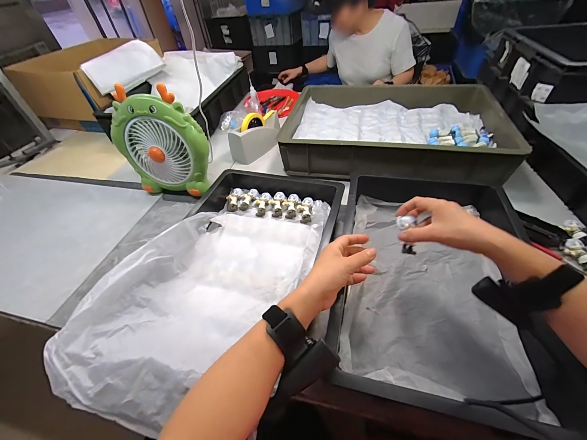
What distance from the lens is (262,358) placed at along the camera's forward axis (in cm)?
25.9

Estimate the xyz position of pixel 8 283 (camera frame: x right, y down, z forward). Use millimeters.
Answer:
(-572, 128, 499)

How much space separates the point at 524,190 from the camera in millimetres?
588

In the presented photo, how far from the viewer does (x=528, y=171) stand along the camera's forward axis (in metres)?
0.599

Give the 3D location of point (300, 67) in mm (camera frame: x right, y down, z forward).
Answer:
(37, -780, 1276)

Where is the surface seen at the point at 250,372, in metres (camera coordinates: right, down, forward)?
(-0.043, 0.153, 0.249)

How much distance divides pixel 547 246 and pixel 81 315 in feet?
2.654

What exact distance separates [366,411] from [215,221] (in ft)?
1.425

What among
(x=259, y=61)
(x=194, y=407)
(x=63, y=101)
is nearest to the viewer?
(x=194, y=407)

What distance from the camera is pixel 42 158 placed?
34.64 inches

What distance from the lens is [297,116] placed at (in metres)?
0.775

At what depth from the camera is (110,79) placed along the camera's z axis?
0.889 meters

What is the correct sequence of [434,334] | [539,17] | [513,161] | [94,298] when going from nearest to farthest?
[94,298]
[434,334]
[513,161]
[539,17]

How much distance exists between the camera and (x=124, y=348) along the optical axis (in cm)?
32.8

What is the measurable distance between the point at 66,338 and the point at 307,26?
6.739 feet

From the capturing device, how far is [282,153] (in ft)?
2.224

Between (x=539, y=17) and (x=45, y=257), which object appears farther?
(x=539, y=17)

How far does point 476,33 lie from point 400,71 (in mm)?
653

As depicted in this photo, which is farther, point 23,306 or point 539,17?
point 539,17

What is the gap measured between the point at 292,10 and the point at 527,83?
1.611m

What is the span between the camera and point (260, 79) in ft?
6.932

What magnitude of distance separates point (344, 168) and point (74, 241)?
26.72 inches

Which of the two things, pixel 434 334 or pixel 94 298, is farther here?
pixel 434 334
